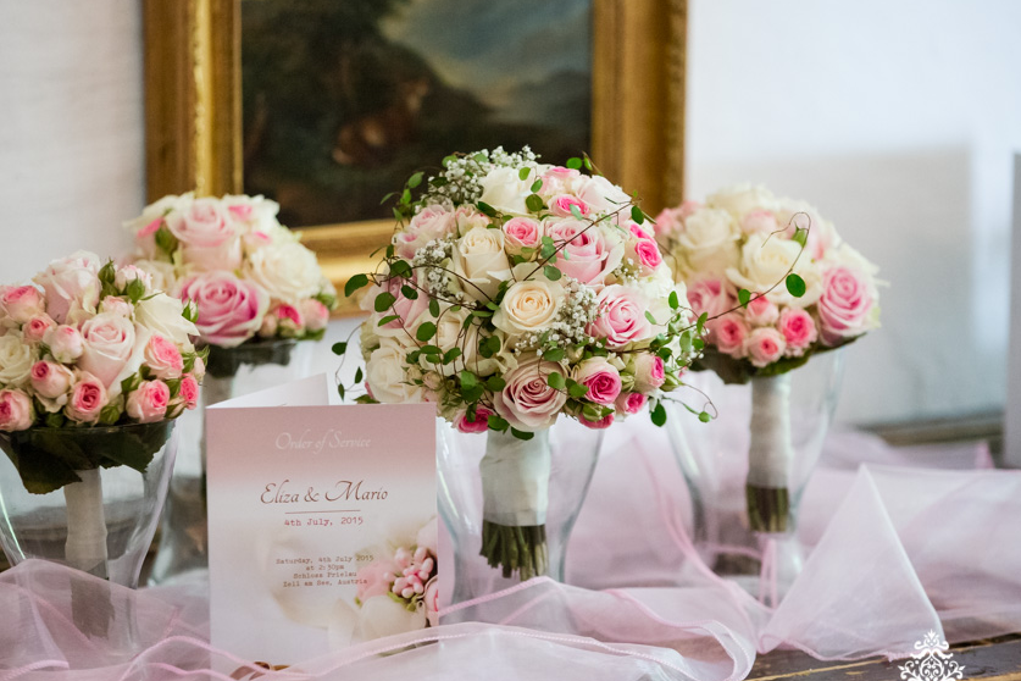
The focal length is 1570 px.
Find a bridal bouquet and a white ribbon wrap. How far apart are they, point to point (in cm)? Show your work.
Bridal bouquet: at (521, 320), depth: about 104.6 cm
White ribbon wrap: at (770, 433), depth: about 127.0 cm
Gap in the image plane: about 23.1 cm
Depth gap = 127.0 - 104.6 = 22.4 cm
Total distance = sqrt(gap in the image plane^2 + depth gap^2) = sqrt(23.1^2 + 22.4^2) = 32.2 cm
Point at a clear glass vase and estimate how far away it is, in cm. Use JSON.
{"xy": [755, 468], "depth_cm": 128.3}
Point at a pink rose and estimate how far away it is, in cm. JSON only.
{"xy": [226, 306], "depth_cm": 121.7}
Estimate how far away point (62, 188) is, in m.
1.38
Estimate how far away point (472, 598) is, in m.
1.16
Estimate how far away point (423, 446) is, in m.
1.08
